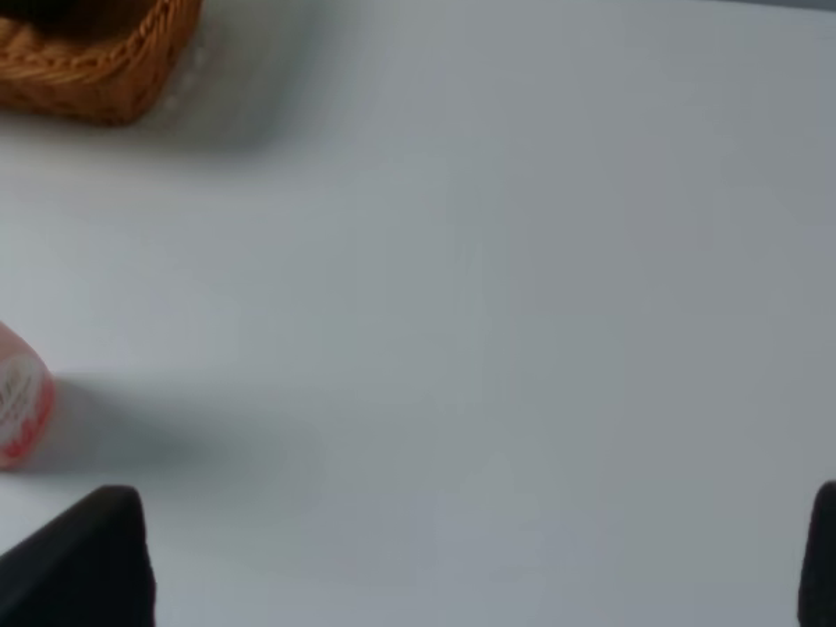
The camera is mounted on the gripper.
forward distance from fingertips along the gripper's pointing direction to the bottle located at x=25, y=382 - 9.2 in
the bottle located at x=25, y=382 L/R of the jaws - Left
